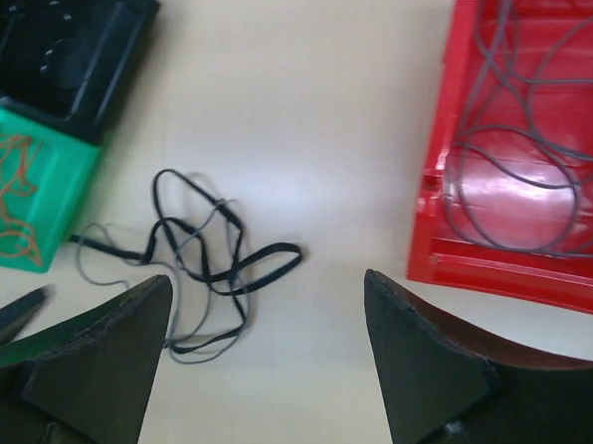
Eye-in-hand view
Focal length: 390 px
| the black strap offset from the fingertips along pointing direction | 0.13 m |
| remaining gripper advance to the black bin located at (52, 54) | 0.25 m |
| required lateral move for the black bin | left |
